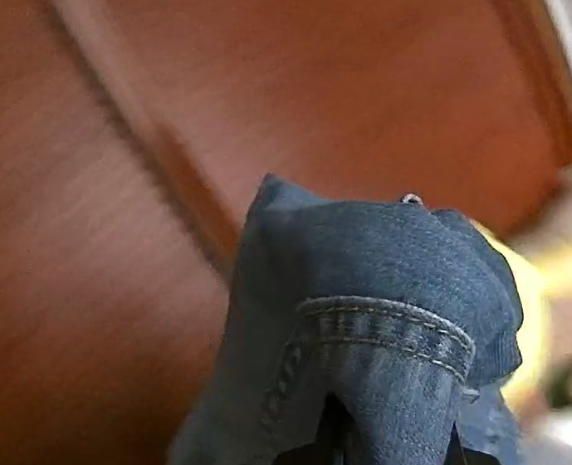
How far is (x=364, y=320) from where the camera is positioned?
0.100 meters

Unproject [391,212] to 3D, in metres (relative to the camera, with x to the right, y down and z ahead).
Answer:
(0.024, -0.004, 0.113)

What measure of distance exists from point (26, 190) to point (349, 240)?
581 millimetres

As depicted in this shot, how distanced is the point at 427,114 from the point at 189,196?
397 mm

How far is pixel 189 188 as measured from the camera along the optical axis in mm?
630

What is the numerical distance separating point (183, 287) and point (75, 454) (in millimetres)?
283

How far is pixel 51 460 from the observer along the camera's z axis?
60.6cm

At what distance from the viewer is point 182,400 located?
68.7 cm

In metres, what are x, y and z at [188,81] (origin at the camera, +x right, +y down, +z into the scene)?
(-0.127, -0.187, 0.615)

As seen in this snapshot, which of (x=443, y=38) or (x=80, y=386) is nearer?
(x=80, y=386)

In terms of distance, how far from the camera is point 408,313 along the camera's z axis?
0.099 meters

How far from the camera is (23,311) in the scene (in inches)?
23.14

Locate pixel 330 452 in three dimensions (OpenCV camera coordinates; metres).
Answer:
(0.007, 0.041, 0.090)

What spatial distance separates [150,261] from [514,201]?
25.37 inches

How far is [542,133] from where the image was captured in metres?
0.906

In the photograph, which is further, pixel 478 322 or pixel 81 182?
pixel 81 182

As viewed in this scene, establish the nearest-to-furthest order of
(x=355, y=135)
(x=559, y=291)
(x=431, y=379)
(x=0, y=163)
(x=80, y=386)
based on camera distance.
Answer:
(x=431, y=379) → (x=559, y=291) → (x=0, y=163) → (x=80, y=386) → (x=355, y=135)

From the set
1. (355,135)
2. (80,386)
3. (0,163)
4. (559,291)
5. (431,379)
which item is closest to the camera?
(431,379)

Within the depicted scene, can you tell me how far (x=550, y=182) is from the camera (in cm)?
92.5

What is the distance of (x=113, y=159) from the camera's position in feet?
2.043

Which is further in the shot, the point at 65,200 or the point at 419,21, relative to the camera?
the point at 419,21
